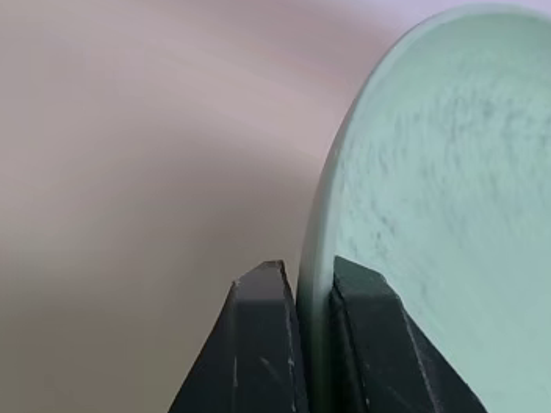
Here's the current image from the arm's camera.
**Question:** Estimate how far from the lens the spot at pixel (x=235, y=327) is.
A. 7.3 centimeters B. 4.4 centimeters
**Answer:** A

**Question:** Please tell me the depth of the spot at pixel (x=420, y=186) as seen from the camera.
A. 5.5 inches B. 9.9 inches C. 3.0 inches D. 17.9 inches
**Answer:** A

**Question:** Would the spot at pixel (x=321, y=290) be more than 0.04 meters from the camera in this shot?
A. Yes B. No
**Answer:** A

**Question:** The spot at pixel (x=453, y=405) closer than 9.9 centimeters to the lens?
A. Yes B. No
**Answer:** A

